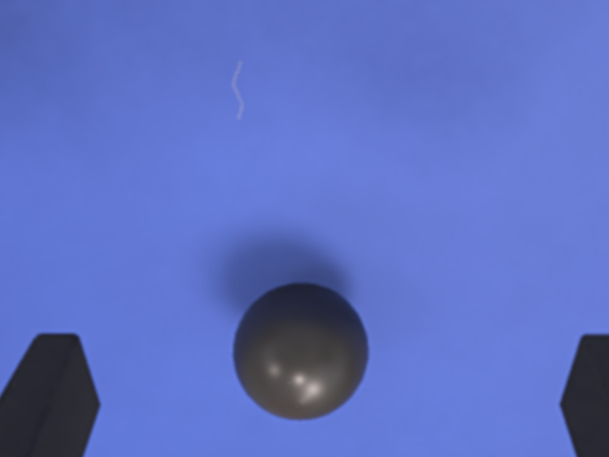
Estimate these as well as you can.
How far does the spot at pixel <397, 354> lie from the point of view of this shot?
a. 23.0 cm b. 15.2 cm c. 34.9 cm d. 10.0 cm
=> a.
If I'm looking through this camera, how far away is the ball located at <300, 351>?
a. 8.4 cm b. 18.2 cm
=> b.
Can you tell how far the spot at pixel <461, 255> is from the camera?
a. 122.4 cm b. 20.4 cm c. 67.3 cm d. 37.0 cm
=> b.
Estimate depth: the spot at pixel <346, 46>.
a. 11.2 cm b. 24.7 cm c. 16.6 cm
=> c.
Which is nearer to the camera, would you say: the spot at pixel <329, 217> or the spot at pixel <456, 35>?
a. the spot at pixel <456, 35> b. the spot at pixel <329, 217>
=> a.
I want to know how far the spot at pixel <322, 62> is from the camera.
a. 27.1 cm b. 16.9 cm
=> b.
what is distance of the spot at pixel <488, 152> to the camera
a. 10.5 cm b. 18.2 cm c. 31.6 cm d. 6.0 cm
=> b.
